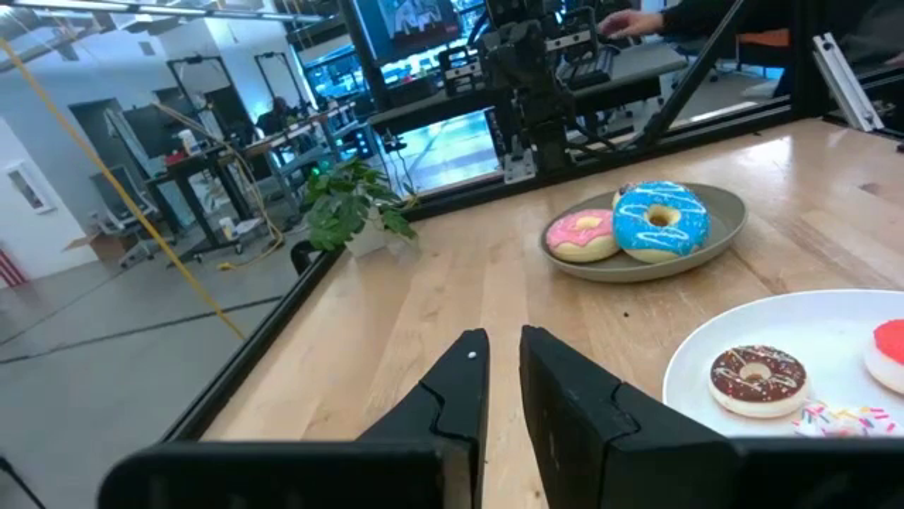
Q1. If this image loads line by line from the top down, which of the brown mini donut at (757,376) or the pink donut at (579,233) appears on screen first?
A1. The pink donut.

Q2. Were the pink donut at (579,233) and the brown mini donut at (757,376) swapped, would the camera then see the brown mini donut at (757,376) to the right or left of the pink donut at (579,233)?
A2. Left.

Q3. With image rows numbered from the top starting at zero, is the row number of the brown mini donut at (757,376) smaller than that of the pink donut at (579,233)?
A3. No.

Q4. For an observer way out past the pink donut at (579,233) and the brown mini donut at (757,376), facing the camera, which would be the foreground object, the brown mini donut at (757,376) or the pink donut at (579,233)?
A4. The pink donut.

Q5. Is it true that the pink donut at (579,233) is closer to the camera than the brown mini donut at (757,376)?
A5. No.

